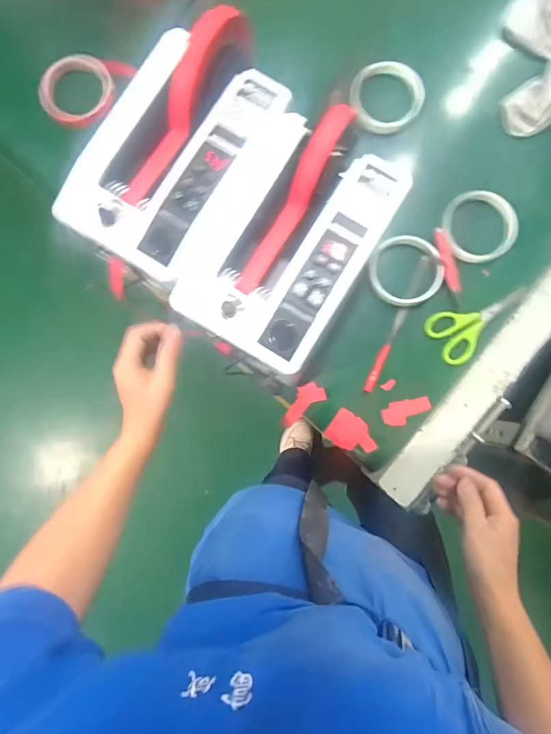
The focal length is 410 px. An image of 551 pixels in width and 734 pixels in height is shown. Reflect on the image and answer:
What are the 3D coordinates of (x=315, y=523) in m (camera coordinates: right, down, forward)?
(0.041, 0.160, 0.416)

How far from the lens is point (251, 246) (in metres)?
0.373

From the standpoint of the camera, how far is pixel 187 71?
362mm

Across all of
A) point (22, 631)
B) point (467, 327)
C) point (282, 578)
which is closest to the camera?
point (22, 631)

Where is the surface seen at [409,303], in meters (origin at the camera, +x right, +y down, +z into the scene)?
(0.160, -0.077, 0.488)

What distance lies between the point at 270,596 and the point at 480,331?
1.223 feet

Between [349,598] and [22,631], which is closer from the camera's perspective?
[22,631]

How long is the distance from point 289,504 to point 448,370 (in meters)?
0.249

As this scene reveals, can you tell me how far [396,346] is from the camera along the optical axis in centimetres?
49.6

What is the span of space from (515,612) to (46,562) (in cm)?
39.6

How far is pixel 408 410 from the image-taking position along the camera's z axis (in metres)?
0.487

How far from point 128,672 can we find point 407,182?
16.13 inches

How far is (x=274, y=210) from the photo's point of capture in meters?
0.368

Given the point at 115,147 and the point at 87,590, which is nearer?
the point at 87,590

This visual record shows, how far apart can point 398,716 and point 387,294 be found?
1.308 ft

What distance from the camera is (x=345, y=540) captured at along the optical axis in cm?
40.5

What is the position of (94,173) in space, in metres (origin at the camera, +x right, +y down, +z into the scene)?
(-0.163, -0.175, 0.367)

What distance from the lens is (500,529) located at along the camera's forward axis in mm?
382

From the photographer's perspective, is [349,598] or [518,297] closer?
[349,598]

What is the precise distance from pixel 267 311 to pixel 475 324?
0.282 m

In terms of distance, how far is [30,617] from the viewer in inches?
11.12

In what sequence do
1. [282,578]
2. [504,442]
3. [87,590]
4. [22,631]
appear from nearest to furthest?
[22,631] < [87,590] < [282,578] < [504,442]

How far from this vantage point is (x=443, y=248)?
486mm
